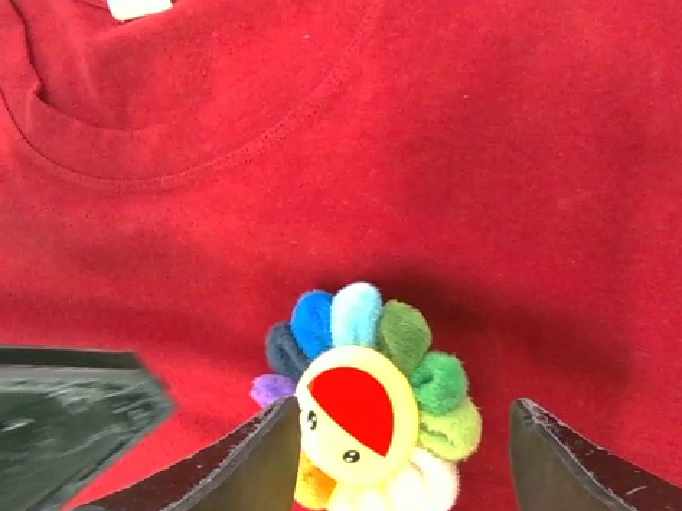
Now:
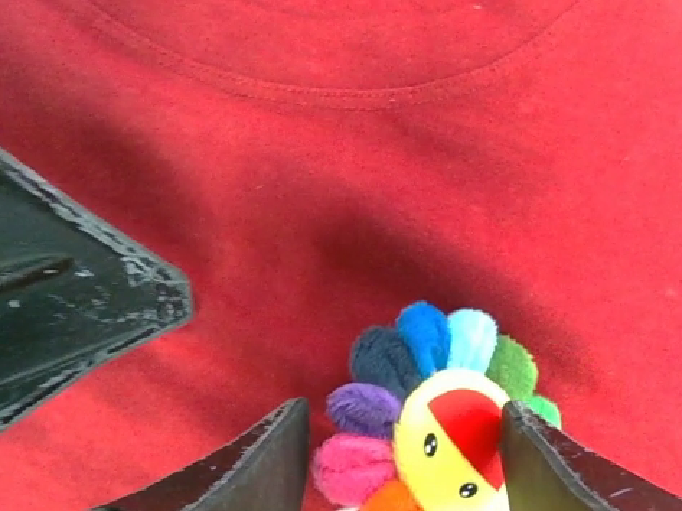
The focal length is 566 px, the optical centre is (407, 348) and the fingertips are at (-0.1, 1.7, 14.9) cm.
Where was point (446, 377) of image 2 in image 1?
[324, 358]
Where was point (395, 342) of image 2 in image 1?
[284, 336]
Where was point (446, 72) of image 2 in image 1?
[295, 102]
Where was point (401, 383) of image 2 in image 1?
[296, 368]
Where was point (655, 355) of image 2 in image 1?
[560, 274]
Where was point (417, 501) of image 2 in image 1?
[315, 466]
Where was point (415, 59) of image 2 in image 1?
[270, 104]
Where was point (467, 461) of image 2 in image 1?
[346, 431]
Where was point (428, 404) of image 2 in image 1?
[308, 386]
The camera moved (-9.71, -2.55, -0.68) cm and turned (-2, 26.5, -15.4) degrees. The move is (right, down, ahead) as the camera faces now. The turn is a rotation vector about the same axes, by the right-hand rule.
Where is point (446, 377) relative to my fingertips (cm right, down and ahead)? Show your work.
Same point in image 1: (324, 358)
Lens distortion: small
With the camera's turn undone = (324, 358) rotated by (2, -26.5, 15.4) degrees = (20, 271)
Disparity in x = 20 - 446 = -426 px
Pixels from centre = 20 - 407 = -387 px
Depth = (focal length · move right - pixels from centre · move ahead) / disparity = (566 · (-9.71) - (-387) · (-0.68)) / (-426) = (-5495.86 - 263.16) / (-426) = -5759.02 / (-426) = 13.5 cm
Right of the camera = (x - centre x) · depth / focal length = (446 - 407) · 13.5 / 566 = 0.9 cm
Down from the camera = (y - centre y) · depth / focal length = (377 - 348) · 13.5 / 566 = 0.7 cm
Offset = (right, down, depth) - fingertips = (0.9, 0.7, 13.5) - (-0.1, 1.7, 14.9) = (1.0, -1.0, -1.4) cm
Is that point where the fingertips would close? maybe
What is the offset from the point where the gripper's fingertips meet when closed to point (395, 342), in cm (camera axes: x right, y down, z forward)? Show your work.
Same point in image 1: (284, 336)
Lens distortion: small
With the camera's turn undone = (284, 336) rotated by (2, -26.5, 15.4) degrees = (-31, 229)
Disparity in x = -31 - 395 = -426 px
Pixels from centre = -31 - 407 = -438 px
Depth = (focal length · move right - pixels from centre · move ahead) / disparity = (566 · (-9.71) - (-438) · (-0.68)) / (-426) = (-5495.86 - 297.84) / (-426) = -5793.7 / (-426) = 13.6 cm
Right of the camera = (x - centre x) · depth / focal length = (395 - 407) · 13.6 / 566 = -0.3 cm
Down from the camera = (y - centre y) · depth / focal length = (342 - 348) · 13.6 / 566 = -0.1 cm
Offset = (right, down, depth) - fingertips = (-0.3, -0.1, 13.6) - (-0.1, 1.7, 14.9) = (-0.2, -1.8, -1.3) cm
Is that point where the fingertips would close? no
